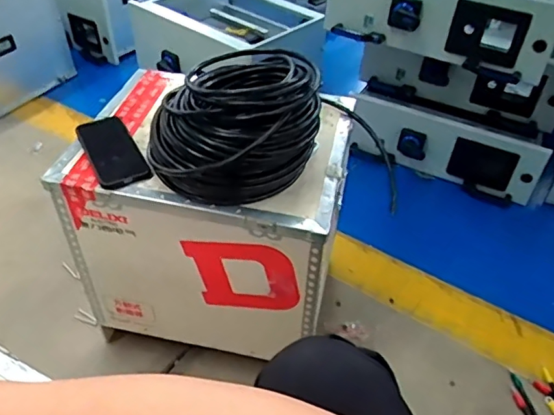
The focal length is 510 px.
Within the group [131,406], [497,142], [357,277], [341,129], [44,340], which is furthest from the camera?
[497,142]

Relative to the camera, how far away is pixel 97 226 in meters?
0.829

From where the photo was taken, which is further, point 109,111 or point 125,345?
point 125,345

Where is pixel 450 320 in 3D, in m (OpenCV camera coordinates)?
(0.400, 0.260, 1.175)

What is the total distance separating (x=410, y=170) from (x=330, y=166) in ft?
2.589

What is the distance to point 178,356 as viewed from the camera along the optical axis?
107.7 centimetres

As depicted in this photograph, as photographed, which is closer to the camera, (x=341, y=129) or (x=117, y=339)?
(x=341, y=129)

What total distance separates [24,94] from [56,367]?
1059mm

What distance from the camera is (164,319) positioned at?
97.9cm

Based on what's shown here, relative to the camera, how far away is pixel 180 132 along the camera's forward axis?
28.59 inches

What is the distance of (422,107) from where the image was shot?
1.493 m

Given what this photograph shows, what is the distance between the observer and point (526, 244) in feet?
4.681

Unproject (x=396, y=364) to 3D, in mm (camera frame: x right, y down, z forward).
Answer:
(255, 336, 1090)

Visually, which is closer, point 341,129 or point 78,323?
point 341,129

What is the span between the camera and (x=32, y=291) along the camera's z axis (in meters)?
1.109

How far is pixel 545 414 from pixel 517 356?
0.132m

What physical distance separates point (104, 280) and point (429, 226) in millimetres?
942

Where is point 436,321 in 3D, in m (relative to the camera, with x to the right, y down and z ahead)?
(0.369, 0.264, 1.174)

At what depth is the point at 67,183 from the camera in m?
0.783

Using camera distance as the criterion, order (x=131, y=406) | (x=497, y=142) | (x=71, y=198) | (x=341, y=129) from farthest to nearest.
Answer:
(x=497, y=142) → (x=341, y=129) → (x=71, y=198) → (x=131, y=406)

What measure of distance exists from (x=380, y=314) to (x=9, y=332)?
0.803 meters

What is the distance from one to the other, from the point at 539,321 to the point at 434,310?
0.776ft

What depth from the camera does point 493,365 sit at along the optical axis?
1096 millimetres
